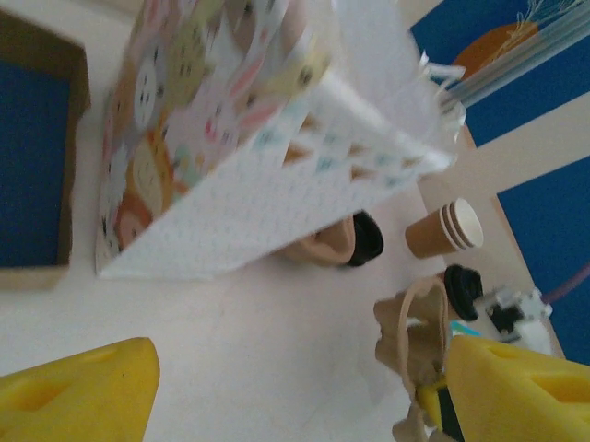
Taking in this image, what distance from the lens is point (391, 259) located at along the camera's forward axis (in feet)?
2.043

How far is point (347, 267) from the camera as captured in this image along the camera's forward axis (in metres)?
0.535

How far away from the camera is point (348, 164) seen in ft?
0.652

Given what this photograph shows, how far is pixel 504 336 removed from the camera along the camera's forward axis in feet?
0.945

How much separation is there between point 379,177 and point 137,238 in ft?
0.552

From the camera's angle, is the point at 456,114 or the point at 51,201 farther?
the point at 456,114

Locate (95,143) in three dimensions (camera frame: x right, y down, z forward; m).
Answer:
(-0.194, -0.075, 0.349)

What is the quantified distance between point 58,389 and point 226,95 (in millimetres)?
141

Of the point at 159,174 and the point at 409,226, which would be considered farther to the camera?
the point at 409,226

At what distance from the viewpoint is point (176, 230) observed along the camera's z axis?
9.74 inches

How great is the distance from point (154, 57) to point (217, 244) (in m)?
0.136

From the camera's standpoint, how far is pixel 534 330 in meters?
0.283

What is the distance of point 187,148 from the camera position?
20.0 centimetres

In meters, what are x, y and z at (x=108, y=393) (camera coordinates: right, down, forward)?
(-0.037, 0.035, 0.072)

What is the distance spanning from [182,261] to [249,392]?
0.158 metres

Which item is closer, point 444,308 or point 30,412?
point 30,412

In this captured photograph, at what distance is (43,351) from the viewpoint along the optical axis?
263mm

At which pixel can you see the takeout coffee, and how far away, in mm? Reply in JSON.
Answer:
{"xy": [345, 243], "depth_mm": 443}

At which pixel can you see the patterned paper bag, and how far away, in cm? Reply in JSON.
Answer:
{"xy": [231, 157], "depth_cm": 18.2}
